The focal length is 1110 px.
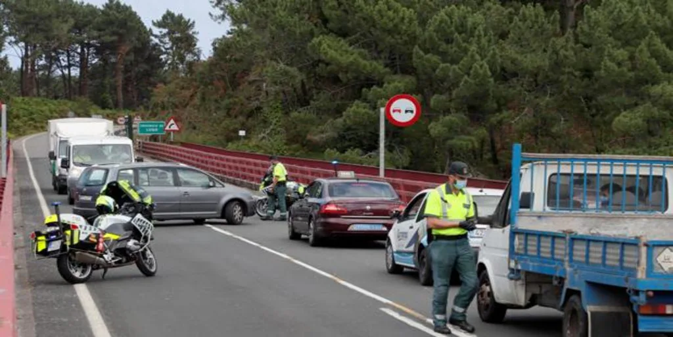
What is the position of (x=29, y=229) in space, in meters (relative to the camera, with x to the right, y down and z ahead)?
(-6.94, 1.37, 25.19)

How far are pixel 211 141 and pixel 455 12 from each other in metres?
29.1

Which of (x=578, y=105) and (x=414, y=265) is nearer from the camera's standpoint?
(x=414, y=265)

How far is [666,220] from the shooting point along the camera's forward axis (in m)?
10.1

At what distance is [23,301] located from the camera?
13688 mm

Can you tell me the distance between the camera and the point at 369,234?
69.1 feet

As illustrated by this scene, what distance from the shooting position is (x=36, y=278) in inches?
640

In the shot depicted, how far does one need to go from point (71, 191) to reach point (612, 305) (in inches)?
1109

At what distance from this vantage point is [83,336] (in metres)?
11.0

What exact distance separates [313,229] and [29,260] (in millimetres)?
5481

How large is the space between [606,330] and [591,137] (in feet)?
146

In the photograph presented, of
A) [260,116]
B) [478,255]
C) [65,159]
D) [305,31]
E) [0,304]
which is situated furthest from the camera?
[260,116]

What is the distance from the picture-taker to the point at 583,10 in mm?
58000

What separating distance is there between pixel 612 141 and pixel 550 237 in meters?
41.4

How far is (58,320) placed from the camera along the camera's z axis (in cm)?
1209

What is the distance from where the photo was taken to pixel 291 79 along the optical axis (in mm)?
61531

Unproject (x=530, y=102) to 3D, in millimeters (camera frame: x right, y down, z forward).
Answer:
(8811, -3007, 50750)

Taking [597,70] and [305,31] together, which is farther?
[305,31]

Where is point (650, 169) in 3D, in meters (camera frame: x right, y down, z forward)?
(3.00, 0.01, 10.65)

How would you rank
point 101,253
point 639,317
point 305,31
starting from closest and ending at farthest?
point 639,317
point 101,253
point 305,31

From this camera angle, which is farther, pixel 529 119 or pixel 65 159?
pixel 529 119

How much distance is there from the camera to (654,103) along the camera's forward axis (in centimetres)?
4431

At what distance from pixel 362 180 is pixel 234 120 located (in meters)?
58.3
